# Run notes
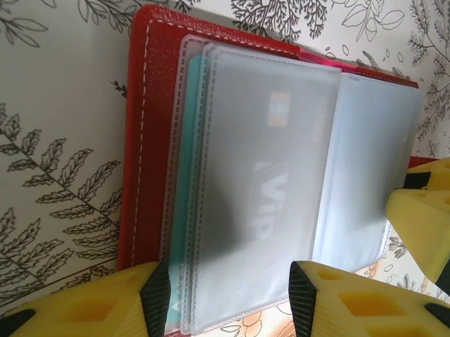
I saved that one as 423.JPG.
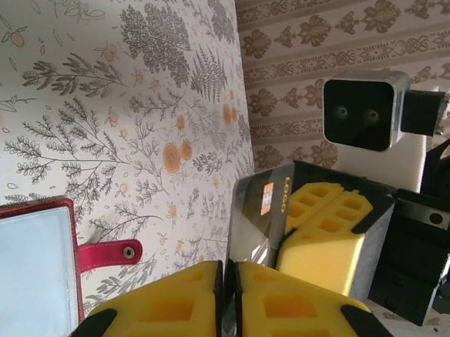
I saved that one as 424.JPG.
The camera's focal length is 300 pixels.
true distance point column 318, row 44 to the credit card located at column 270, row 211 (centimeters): 65.7
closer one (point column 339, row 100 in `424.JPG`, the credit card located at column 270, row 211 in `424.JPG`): credit card located at column 270, row 211 in `424.JPG`
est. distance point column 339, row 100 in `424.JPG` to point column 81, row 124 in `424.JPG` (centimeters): 20.4
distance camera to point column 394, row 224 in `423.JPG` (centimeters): 14.9
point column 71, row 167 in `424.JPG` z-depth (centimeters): 24.0
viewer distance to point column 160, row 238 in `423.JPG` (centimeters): 8.9
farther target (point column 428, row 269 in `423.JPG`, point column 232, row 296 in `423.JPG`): point column 428, row 269 in `423.JPG`
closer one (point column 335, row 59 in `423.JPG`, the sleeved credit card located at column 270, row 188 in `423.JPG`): sleeved credit card located at column 270, row 188 in `423.JPG`
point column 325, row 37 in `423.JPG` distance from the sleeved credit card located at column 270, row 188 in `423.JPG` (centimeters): 6.6
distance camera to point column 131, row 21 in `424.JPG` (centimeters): 32.1
